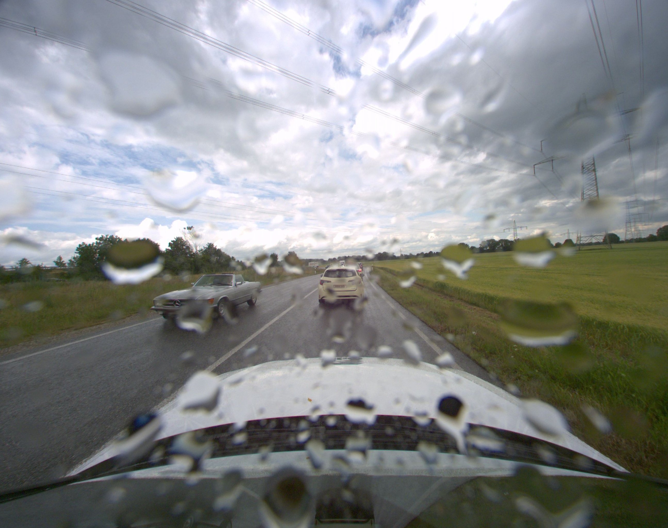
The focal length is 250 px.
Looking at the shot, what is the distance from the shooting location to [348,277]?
892 centimetres

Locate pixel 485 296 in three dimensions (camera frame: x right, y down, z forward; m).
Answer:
(6.74, 1.54, 11.45)

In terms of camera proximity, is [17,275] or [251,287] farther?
[17,275]

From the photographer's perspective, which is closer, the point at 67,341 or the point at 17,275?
the point at 67,341

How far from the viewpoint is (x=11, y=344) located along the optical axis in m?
5.61

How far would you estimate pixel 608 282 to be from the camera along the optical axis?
556 inches

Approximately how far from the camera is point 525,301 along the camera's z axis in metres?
8.94

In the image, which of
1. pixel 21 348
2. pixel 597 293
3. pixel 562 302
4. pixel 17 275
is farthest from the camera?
pixel 17 275

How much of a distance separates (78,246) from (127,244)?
9372 mm

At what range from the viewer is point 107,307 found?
10235mm

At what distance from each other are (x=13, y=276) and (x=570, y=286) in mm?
64544

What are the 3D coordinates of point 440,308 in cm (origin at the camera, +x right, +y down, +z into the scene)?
(322, 144, 794)

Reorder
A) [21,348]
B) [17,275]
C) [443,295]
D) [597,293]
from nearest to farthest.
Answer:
[21,348] → [597,293] → [443,295] → [17,275]

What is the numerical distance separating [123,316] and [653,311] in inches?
647

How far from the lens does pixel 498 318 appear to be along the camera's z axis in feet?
29.7

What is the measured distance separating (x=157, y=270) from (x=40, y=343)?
7292 cm

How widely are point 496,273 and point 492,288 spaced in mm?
13790

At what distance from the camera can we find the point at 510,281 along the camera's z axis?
56.4ft

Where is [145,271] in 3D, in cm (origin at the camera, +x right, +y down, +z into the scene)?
(-4883, 219, 6309)

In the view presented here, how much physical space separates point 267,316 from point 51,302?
10944mm

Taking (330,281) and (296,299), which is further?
(296,299)

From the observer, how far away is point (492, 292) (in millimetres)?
12206

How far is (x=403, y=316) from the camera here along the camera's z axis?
704cm
